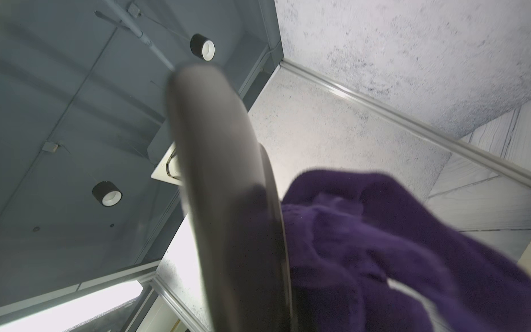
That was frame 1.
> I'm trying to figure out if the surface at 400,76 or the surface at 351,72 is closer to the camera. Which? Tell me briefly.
The surface at 400,76 is the nearer one.
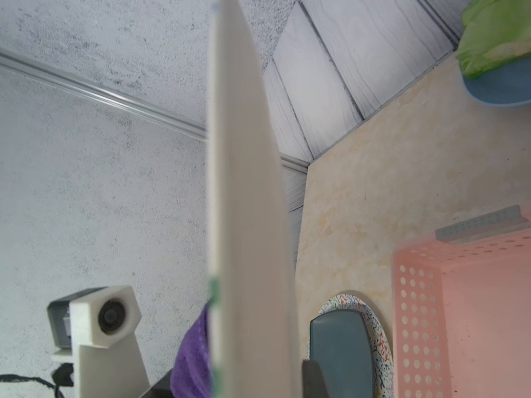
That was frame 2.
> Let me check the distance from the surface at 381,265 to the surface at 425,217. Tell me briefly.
Around 111 millimeters, point to point.
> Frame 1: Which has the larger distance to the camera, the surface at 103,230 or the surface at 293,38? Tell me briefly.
Looks like the surface at 103,230.
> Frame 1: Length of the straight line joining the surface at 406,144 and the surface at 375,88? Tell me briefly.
I'd say 202 millimeters.
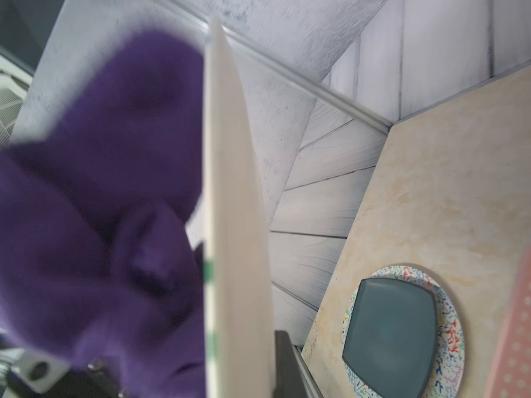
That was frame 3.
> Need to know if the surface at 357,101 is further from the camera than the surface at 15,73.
nope
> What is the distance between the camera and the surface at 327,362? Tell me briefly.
Looks like 534 millimeters.
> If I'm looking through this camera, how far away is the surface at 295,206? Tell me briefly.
Depth: 688 millimeters.
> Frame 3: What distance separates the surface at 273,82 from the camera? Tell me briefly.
About 663 millimeters from the camera.
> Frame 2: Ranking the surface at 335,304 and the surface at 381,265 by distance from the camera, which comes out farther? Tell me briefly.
the surface at 335,304
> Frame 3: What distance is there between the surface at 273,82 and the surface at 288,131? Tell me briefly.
Somewhere around 136 millimeters.
